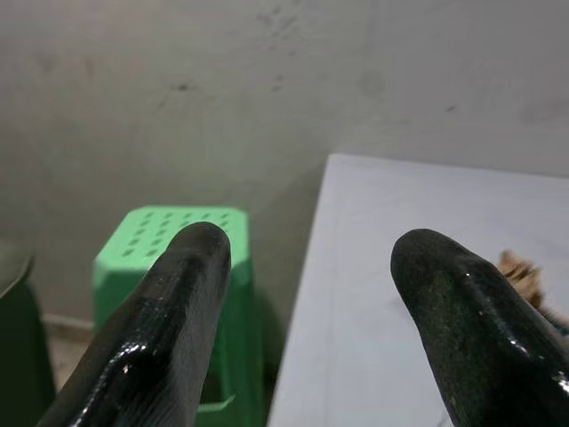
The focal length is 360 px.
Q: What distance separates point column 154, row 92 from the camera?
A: The depth is 32.2 in.
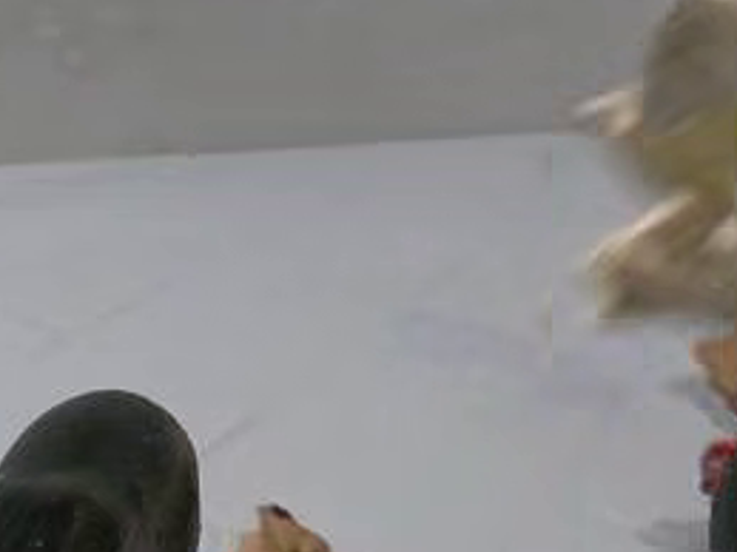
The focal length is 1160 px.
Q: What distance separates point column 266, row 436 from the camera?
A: The depth is 15.5 in.
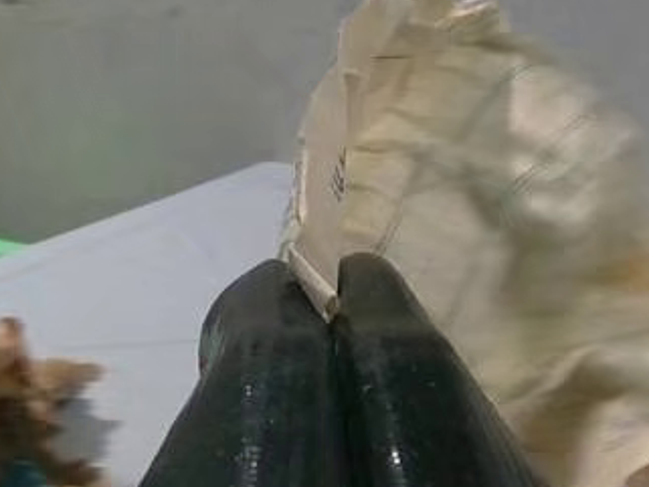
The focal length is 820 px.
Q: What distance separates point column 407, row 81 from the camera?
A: The depth is 5.7 in.
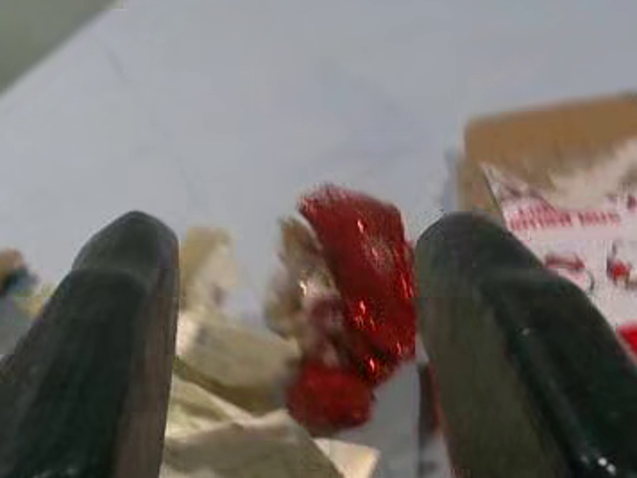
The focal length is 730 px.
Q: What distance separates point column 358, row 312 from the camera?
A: The depth is 7.4 in.
